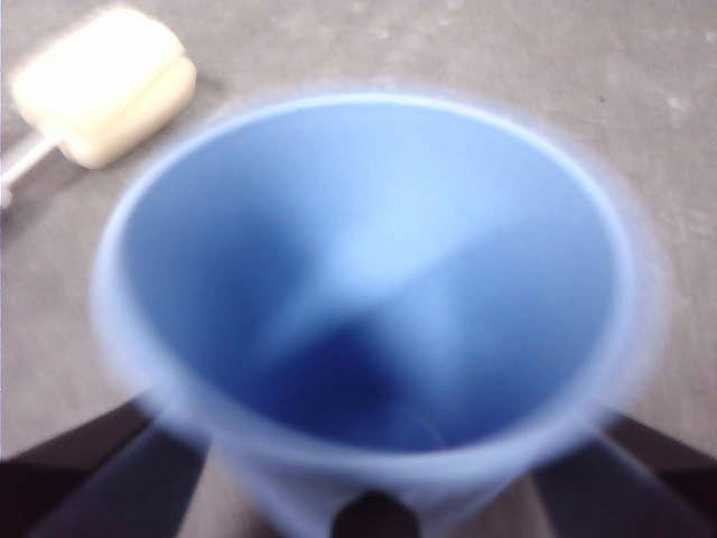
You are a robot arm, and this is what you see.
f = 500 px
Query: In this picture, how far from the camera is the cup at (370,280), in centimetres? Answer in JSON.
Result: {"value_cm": 12.9}
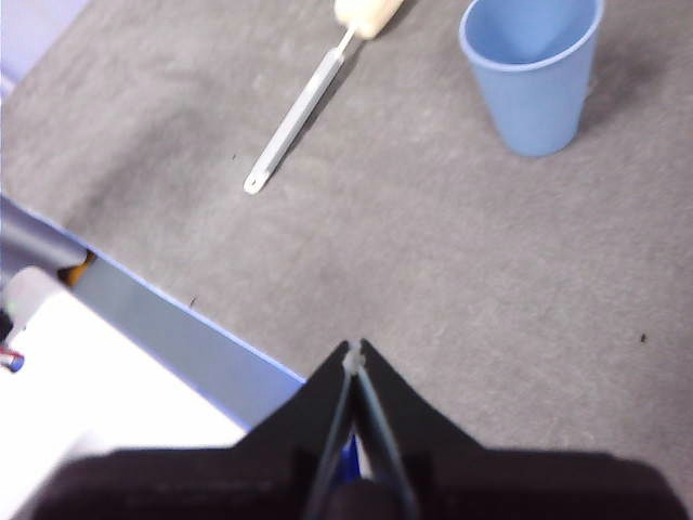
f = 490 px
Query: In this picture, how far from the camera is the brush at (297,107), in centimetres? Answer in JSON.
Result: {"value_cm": 47.4}
